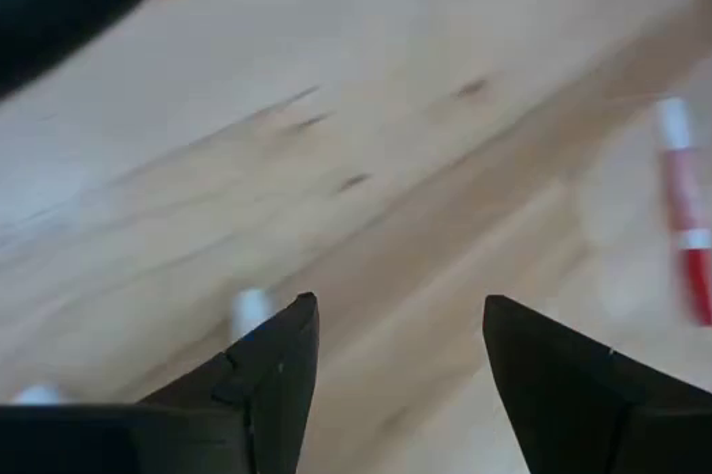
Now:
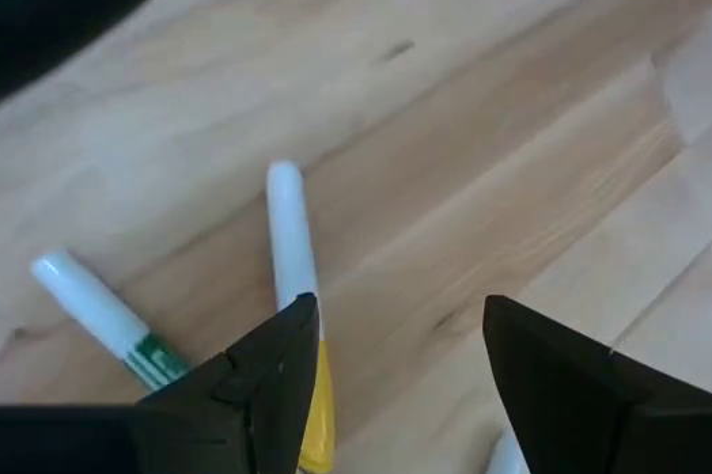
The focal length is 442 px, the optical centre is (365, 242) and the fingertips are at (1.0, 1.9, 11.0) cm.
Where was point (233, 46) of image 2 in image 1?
[211, 183]
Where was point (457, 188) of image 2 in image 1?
[405, 298]
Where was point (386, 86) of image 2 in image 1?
[345, 212]
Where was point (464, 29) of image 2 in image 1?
[412, 160]
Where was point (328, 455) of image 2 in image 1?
out of view
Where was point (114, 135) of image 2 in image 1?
[97, 267]
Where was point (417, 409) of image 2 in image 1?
out of view
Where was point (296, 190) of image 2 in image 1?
[261, 308]
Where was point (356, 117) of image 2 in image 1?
[316, 244]
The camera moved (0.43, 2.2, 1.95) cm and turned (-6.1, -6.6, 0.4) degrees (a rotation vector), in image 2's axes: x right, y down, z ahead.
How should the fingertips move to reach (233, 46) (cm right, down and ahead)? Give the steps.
Same point in image 1: (211, 183)
Lens distortion: small
Without the rotation = (211, 183) rotated by (6.1, 6.6, -0.4) degrees = (263, 138)
Disparity in y = 138 - 46 = 92 px
Pixels from centre = 138 - 242 = -104 px
Depth = (focal length * move down - pixels from centre * move ahead) / disparity = (442 * 2.2 - (-104) * 1.95) / 92 = (972.4 - (-202.8)) / 92 = 1175.2 / 92 = 12.8 cm
Right of the camera = (x - centre x) * depth / focal length = (233 - 365) * 12.8 / 442 = -3.8 cm
Down from the camera = (y - centre y) * depth / focal length = (46 - 242) * 12.8 / 442 = -5.7 cm
Offset = (right, down, depth) - fingertips = (-3.8, -5.7, 12.8) - (1.0, 1.9, 11.0) = (-4.8, -7.6, 1.8) cm
Between the fingers? no
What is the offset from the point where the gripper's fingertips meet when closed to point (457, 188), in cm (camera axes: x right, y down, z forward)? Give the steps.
Same point in image 1: (405, 298)
Lens distortion: small
Without the rotation = (405, 298) rotated by (6.1, 6.6, -0.4) degrees = (457, 251)
Disparity in y = 251 - 188 = 63 px
Pixels from centre = 251 - 242 = 9 px
Depth = (focal length * move down - pixels from centre * move ahead) / disparity = (442 * 2.2 - 9 * 1.95) / 63 = (972.4 - 17.55) / 63 = 954.85 / 63 = 15.2 cm
Right of the camera = (x - centre x) * depth / focal length = (457 - 365) * 15.2 / 442 = 3.2 cm
Down from the camera = (y - centre y) * depth / focal length = (188 - 242) * 15.2 / 442 = -1.9 cm
Offset = (right, down, depth) - fingertips = (3.2, -1.9, 15.2) - (1.0, 1.9, 11.0) = (2.2, -3.8, 4.2) cm
Between the fingers? no
